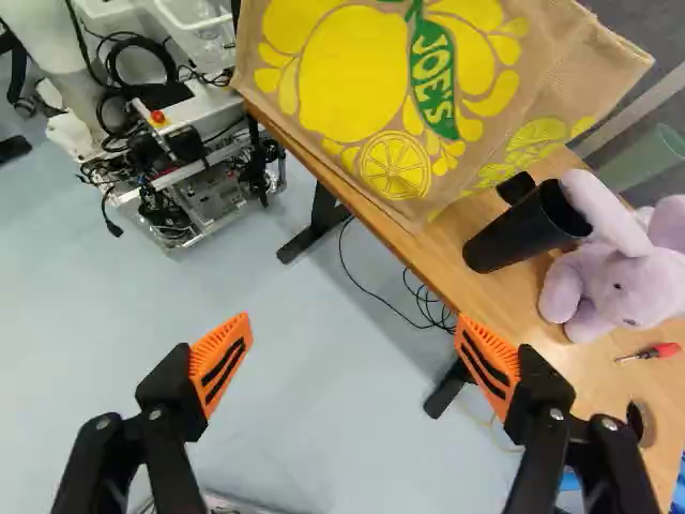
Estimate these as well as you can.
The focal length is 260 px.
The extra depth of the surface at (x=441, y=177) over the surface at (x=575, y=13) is 15cm.
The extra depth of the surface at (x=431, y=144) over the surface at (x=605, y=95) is 12cm.
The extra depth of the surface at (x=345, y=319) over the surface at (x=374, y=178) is 63cm.
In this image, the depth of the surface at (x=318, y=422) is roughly 91cm.
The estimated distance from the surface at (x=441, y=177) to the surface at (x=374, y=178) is 11cm.
